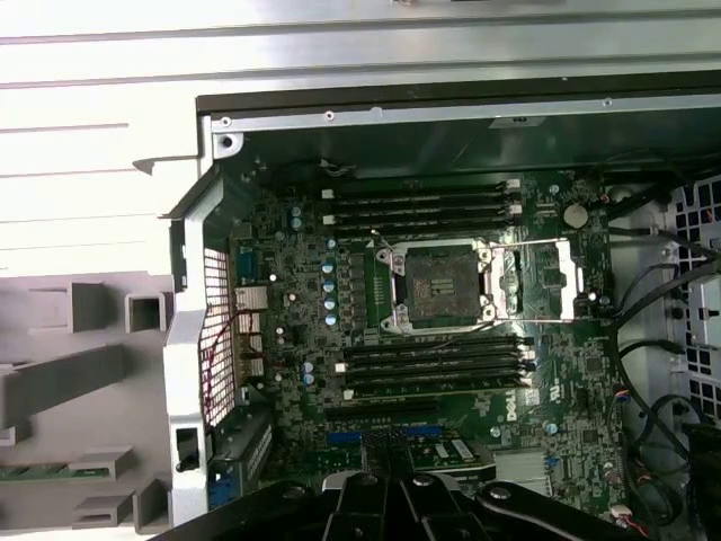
Let me know the depth of the spot at x=500, y=485.
A) 4.3 inches B) 2.4 inches
A
what is distance of the spot at x=541, y=287 to the camera
A) 8.4 inches B) 24.8 inches C) 14.4 inches
C
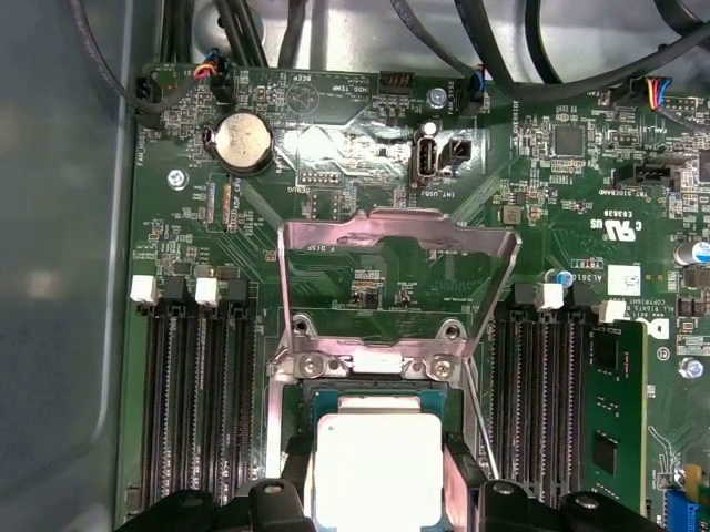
Let me know the depth of the spot at x=24, y=389.
A) 1.6 inches B) 2.7 inches C) 1.0 inches D) 4.3 inches
D
what is distance of the spot at x=679, y=23 to the camera
A) 6.3 inches B) 10.8 inches C) 3.7 inches
A
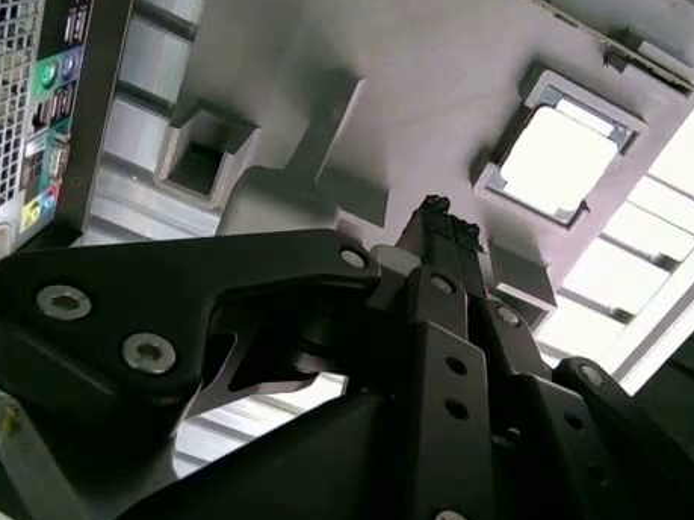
Let me know the depth of the spot at x=607, y=29.
A) 10.0 inches B) 4.9 inches
A
what is distance of the spot at x=27, y=446 to the camera
A) 2.9 inches B) 1.8 inches
A
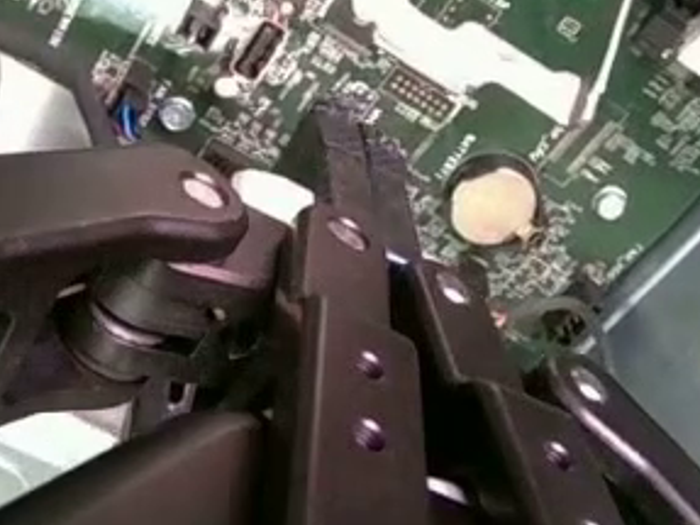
Let me know the depth of the spot at x=547, y=272.
A) 6.0 inches B) 9.4 inches C) 14.7 inches D) 23.1 inches
B
what is distance of the spot at x=15, y=335 to the camera
A) 3.8 inches B) 7.8 inches
A
